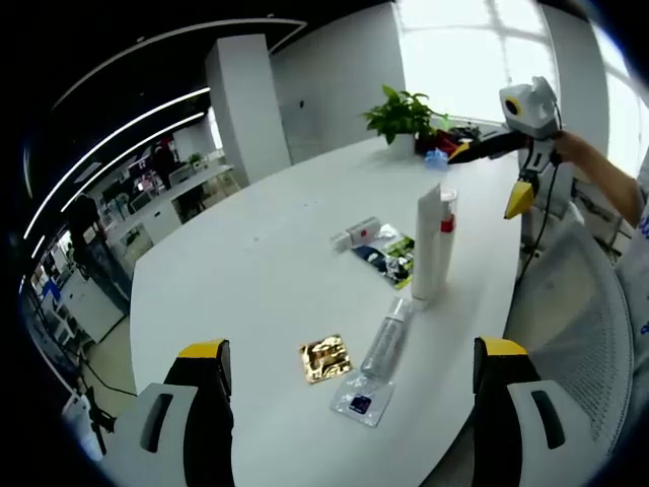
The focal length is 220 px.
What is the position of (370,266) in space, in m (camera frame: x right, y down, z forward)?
(0.047, 0.030, 0.405)

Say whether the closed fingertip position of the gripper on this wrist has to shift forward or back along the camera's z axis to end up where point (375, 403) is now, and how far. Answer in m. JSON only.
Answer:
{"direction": "forward", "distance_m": 0.085}

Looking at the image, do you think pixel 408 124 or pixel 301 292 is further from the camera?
pixel 408 124

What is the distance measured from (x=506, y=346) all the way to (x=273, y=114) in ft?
9.974

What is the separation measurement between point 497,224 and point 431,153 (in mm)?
496

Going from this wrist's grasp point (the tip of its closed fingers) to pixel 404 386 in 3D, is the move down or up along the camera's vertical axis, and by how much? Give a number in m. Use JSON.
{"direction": "down", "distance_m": 0.117}

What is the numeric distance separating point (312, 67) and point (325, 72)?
0.243m

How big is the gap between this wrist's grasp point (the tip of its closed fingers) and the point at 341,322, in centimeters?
20.2

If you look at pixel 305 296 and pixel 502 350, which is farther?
pixel 305 296

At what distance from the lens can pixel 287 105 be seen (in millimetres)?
2658

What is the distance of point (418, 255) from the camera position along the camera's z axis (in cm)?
24.4

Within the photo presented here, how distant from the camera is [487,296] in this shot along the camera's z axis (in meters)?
0.295

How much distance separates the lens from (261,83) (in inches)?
75.49

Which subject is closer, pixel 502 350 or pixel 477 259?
pixel 502 350

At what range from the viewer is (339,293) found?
365 millimetres

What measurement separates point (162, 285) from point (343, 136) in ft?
8.936

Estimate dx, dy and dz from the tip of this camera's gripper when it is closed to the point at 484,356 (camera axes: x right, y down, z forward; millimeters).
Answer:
(71, 2, -44)

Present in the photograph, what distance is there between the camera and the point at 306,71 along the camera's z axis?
2188 millimetres

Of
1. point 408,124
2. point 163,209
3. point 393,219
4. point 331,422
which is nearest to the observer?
point 331,422

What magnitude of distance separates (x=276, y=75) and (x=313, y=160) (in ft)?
8.857

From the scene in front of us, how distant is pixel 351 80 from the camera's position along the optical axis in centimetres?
200.9

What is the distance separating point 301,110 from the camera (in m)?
2.616

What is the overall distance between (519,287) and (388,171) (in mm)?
671

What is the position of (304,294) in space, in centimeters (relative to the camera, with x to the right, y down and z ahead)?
(-7.3, 7.9, 37.5)

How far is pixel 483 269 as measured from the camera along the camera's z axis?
342 mm

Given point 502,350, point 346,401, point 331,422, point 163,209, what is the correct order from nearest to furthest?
1. point 502,350
2. point 331,422
3. point 346,401
4. point 163,209

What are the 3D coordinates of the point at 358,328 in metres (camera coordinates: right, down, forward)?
(0.019, 0.115, 0.304)
